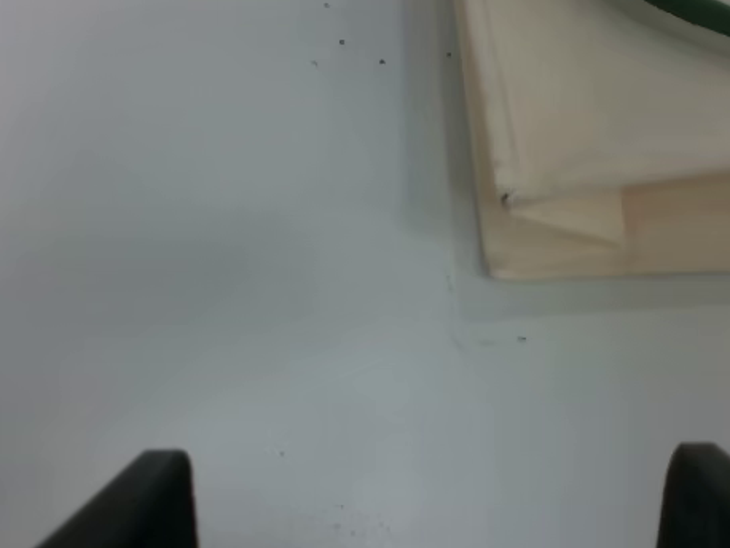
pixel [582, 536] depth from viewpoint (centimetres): 35.1
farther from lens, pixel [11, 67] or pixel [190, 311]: pixel [11, 67]
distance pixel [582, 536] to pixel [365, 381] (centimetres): 10.0
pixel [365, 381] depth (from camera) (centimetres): 38.4
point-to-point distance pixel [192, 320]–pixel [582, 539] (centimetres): 17.5
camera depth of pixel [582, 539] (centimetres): 35.0
